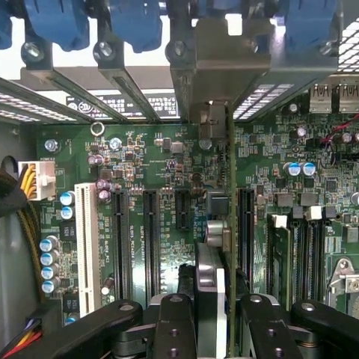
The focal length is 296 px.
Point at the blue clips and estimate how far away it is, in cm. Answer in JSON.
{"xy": [134, 26], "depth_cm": 7.2}
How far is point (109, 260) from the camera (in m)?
0.19
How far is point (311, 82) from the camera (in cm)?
9.6
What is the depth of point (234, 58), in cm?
8.2
